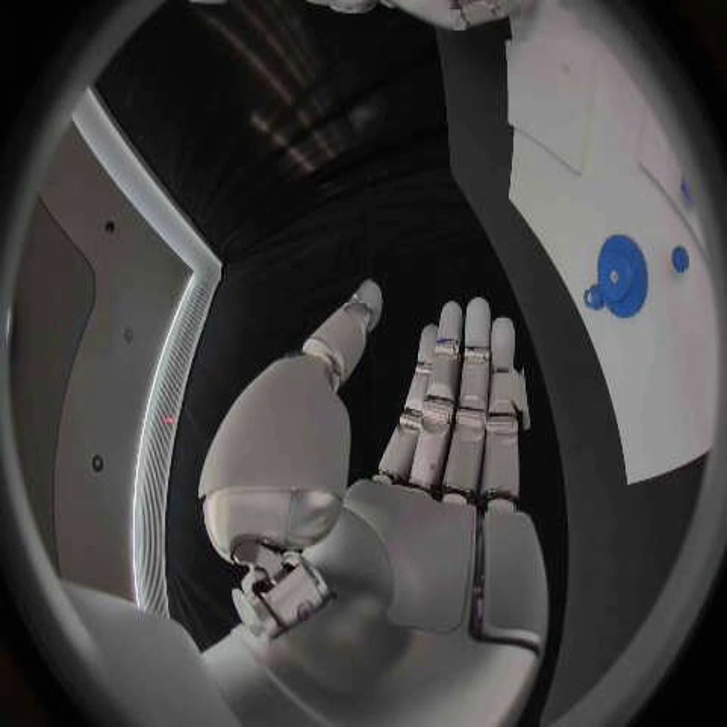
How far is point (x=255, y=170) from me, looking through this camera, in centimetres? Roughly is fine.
86 cm
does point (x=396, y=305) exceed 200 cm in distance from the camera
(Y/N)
N
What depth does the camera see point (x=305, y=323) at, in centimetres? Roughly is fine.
84 cm
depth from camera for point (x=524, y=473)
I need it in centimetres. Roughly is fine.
41 cm
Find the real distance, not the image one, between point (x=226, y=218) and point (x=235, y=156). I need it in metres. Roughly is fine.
0.39 m
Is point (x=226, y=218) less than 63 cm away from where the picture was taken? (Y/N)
N
